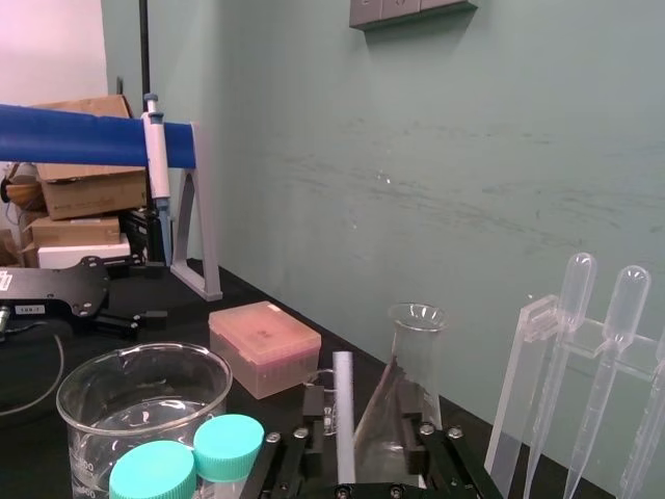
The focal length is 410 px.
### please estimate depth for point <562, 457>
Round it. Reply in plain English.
Estimated at 61 cm.

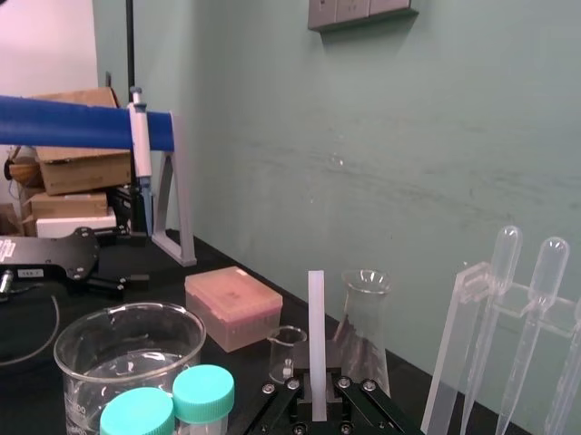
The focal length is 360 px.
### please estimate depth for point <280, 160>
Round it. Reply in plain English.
Estimated at 100 cm.

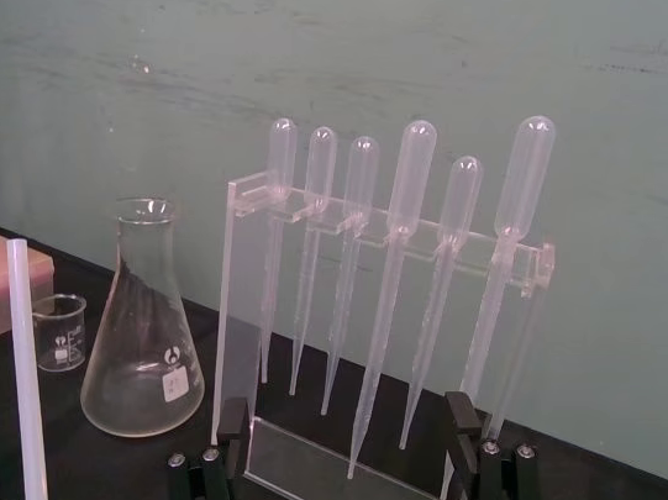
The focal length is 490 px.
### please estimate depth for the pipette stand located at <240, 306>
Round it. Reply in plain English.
Estimated at 28 cm.

